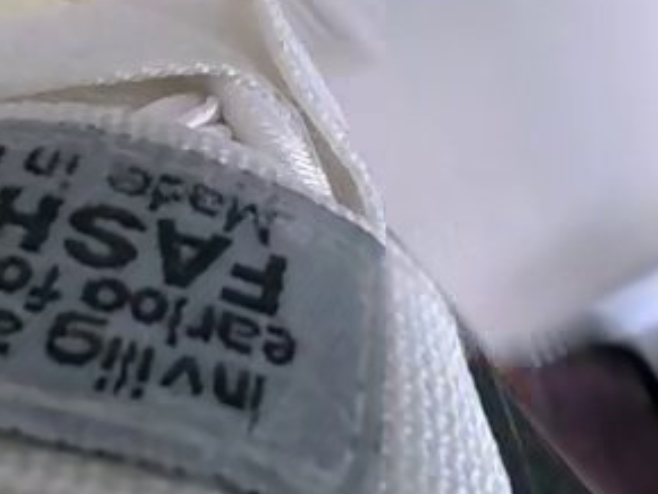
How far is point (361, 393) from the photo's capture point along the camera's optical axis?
5.7 cm

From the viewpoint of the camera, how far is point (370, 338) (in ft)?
0.195

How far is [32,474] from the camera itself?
0.176 feet

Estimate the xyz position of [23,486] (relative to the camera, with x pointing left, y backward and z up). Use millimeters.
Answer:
(19, -53, -15)

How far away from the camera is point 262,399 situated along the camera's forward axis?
5.5 centimetres

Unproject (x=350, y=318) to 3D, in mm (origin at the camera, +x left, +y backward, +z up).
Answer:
(-1, -60, -5)

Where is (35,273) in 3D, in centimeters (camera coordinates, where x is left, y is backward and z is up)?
(1.9, -5.6, -0.2)

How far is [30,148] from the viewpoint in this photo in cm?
6.1

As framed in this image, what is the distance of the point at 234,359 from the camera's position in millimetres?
56

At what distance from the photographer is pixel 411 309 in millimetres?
63

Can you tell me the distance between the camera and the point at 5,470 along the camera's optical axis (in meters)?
0.054

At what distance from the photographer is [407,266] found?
0.218ft
